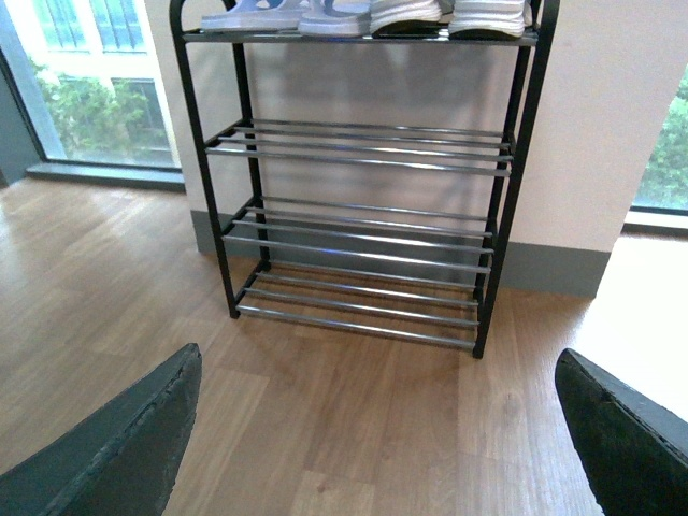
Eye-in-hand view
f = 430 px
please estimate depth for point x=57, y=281 That's 103.9 centimetres.
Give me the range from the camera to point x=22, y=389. The camera is 76.0 centimetres from point x=22, y=389.
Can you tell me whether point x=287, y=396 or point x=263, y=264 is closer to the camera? The closer one is point x=287, y=396.
